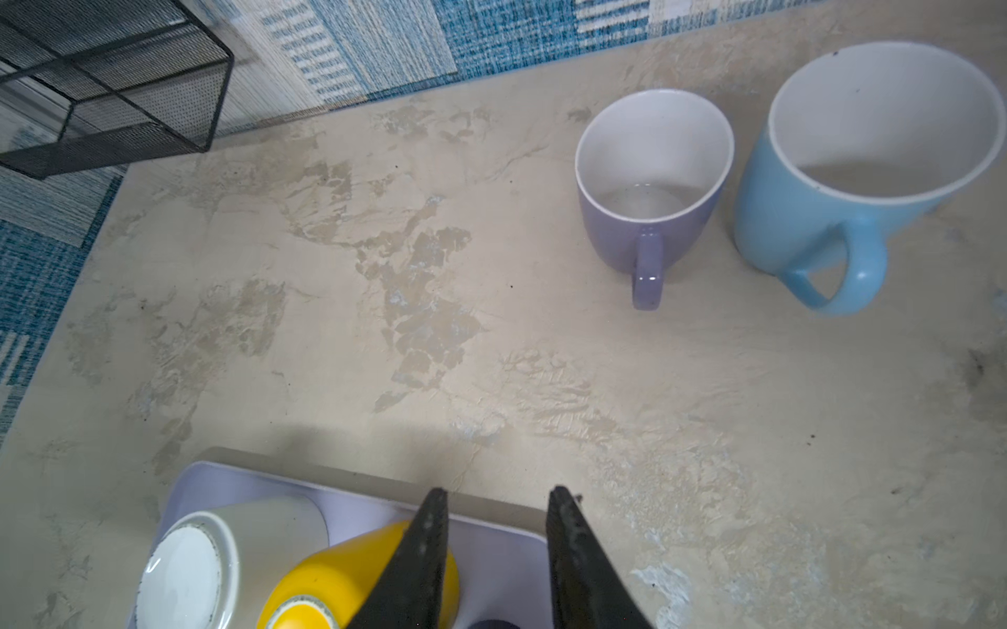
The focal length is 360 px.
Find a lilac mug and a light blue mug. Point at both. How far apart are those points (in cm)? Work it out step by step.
Lilac mug: at (655, 149), depth: about 25.6 cm
Light blue mug: at (886, 127), depth: about 19.0 cm
Gap in the image plane: about 9.6 cm
Depth gap = 25.6 - 19.0 = 6.6 cm
Total distance = sqrt(gap in the image plane^2 + depth gap^2) = sqrt(9.6^2 + 6.6^2) = 11.6 cm
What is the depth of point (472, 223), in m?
0.337
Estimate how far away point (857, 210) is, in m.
0.154
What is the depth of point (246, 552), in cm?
22.5
